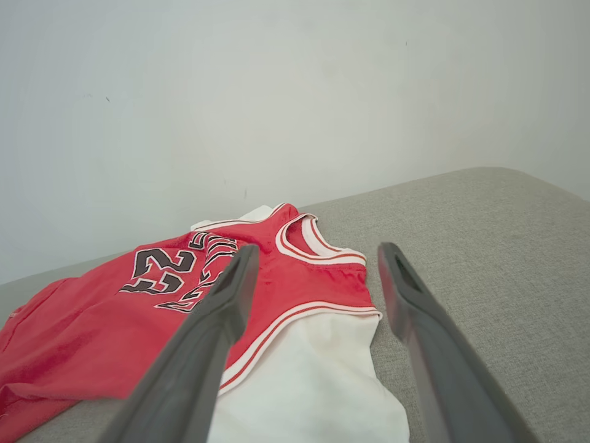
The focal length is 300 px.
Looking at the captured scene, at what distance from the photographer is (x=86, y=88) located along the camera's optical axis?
60.3 centimetres

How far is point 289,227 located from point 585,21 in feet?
2.13

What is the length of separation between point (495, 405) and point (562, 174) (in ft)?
2.56

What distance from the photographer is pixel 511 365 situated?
0.17 meters

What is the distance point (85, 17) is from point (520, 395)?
0.78 meters

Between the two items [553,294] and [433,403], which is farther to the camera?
[553,294]

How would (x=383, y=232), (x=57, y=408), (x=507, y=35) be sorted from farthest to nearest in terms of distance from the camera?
1. (x=507, y=35)
2. (x=383, y=232)
3. (x=57, y=408)

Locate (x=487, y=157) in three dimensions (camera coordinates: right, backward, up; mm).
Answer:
(398, -596, 135)

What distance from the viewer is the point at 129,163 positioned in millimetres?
652

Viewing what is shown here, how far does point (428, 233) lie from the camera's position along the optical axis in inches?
12.52

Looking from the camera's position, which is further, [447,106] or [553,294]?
[447,106]

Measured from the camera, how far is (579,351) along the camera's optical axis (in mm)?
167

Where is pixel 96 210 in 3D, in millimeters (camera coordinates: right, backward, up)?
(-426, -698, 23)

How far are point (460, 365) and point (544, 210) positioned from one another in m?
0.35

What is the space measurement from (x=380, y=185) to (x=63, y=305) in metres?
0.55

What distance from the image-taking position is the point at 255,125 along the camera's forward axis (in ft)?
1.99

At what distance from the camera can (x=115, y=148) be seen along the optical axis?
642 millimetres

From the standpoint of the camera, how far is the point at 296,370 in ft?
0.64

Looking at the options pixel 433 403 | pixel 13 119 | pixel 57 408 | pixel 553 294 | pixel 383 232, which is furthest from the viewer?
pixel 13 119

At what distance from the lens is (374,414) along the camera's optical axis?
0.16 m

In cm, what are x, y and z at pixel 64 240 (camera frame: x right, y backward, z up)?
(-52.1, -73.2, -4.4)

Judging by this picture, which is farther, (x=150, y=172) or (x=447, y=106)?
(x=150, y=172)

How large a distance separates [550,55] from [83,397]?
82.5 cm
